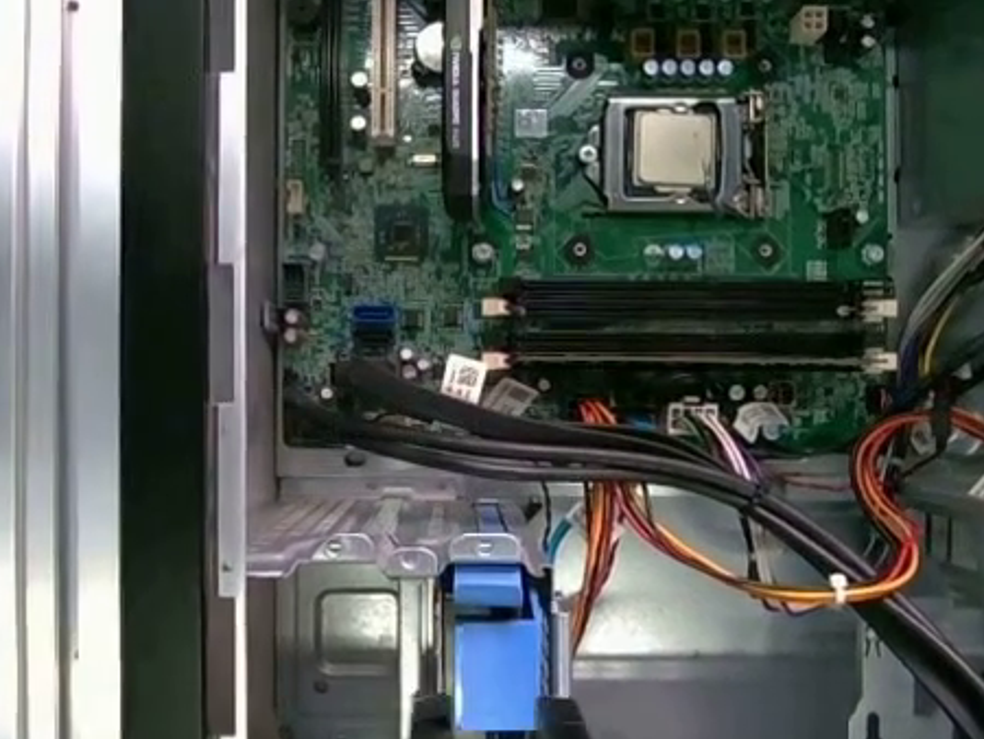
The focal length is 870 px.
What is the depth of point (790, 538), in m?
0.281
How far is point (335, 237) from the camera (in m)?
0.348
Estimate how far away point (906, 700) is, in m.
0.303
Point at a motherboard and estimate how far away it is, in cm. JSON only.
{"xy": [589, 84], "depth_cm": 34.8}
